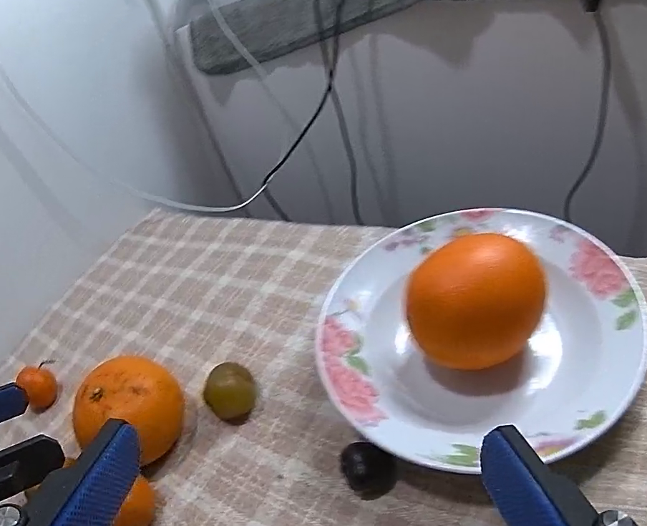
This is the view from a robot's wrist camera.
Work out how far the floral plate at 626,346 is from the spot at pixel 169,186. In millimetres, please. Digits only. 537
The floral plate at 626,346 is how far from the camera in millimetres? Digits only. 176
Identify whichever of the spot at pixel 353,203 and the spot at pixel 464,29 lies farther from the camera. spot at pixel 353,203
